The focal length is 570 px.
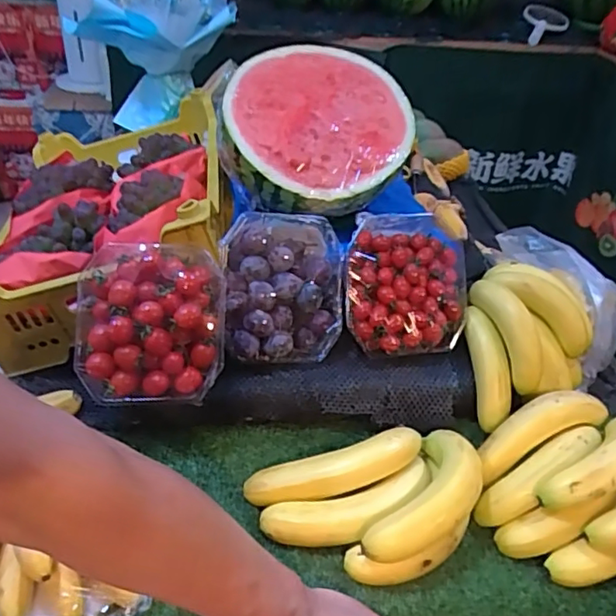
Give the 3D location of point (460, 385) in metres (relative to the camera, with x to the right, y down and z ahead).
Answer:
(0.169, 0.086, 0.631)

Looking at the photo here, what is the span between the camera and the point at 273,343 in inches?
23.44

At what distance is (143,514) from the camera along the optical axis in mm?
312

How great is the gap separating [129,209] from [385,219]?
289 mm

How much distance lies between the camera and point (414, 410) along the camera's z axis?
2.012ft

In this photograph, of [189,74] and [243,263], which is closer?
[243,263]

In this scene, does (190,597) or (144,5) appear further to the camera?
(144,5)

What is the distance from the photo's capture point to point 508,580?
507mm

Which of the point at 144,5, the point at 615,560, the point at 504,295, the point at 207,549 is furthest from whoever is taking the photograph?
the point at 144,5

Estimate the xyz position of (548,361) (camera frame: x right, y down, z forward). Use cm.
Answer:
(26.3, 5.9, 62.1)

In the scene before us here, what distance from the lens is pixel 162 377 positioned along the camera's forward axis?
1.801 feet

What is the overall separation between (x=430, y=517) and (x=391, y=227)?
304 millimetres

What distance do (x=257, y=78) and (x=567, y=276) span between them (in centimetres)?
46.0

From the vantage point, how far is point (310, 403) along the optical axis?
0.60 metres

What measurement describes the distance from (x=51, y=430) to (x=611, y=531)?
0.47 m

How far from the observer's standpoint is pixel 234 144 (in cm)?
62.5

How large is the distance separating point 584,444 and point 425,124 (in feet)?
3.11

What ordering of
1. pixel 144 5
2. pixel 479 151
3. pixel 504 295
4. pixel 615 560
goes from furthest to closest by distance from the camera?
pixel 479 151 > pixel 144 5 > pixel 504 295 > pixel 615 560

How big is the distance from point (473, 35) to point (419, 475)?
7.585 feet

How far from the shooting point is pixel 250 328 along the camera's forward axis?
585 mm

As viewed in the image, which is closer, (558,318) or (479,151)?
(558,318)

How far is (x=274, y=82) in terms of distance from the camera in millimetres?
651

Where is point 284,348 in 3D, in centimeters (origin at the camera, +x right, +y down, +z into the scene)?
(-2.5, 4.3, 60.1)
